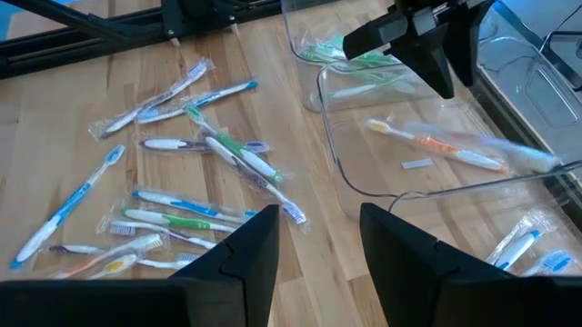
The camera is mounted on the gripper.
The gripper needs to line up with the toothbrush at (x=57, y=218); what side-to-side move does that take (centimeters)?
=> Left by 30.9 cm.
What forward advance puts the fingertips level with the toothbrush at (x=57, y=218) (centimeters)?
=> Approx. 21.8 cm.
